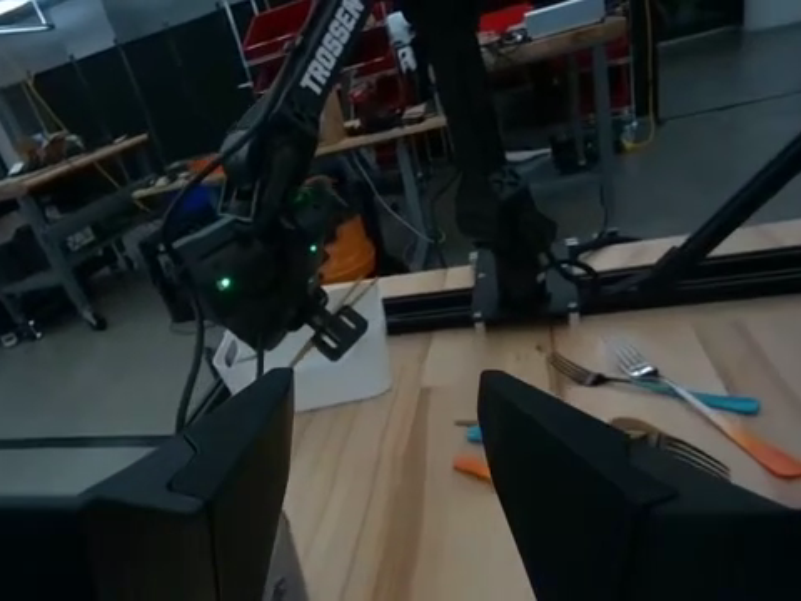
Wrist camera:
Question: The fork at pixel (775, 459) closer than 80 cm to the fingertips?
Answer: Yes.

